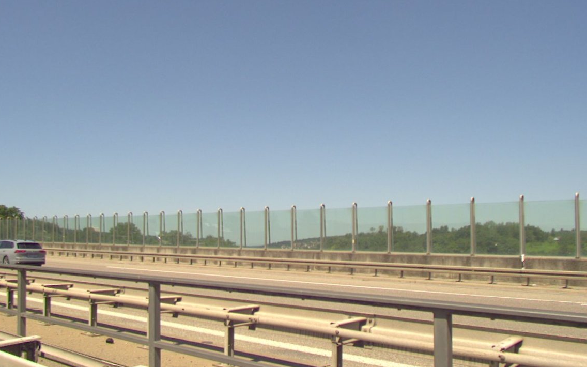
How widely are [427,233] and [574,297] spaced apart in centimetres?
776

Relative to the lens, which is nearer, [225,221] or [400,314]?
[400,314]

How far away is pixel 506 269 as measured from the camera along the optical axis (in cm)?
2085

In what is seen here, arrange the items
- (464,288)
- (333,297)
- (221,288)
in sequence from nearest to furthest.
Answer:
(333,297)
(221,288)
(464,288)

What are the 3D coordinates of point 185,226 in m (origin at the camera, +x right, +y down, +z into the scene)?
(-7.44, 2.85, 34.67)

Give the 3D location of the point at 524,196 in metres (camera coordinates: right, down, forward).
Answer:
(9.45, 0.54, 22.00)

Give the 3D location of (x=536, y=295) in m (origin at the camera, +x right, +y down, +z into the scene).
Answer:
(8.29, 3.75, 18.08)

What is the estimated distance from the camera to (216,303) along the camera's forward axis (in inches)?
487

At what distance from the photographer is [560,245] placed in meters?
21.0

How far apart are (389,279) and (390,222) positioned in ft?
10.3

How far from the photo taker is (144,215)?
37588mm

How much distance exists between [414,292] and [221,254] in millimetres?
16699

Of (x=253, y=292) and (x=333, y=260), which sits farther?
(x=333, y=260)

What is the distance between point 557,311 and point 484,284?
349 inches

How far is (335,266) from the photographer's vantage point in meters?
25.6

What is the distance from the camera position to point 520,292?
19.1 metres

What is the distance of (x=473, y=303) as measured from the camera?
46.8ft

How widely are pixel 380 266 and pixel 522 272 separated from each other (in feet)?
20.1

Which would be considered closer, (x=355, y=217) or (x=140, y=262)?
(x=355, y=217)

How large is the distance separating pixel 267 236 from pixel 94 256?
16770mm

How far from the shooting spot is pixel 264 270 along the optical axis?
2931 cm

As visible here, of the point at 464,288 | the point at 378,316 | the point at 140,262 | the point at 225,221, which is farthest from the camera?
the point at 140,262

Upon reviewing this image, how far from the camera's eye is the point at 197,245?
33.7 m
